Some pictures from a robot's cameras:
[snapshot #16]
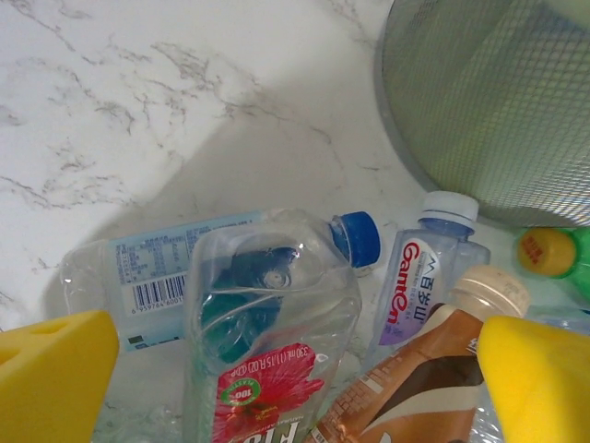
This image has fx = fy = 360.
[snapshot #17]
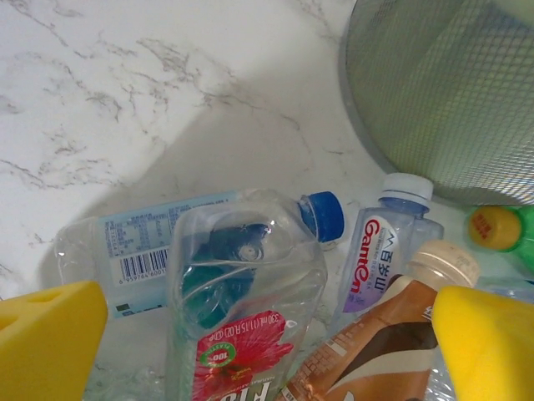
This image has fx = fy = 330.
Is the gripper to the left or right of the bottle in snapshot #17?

left

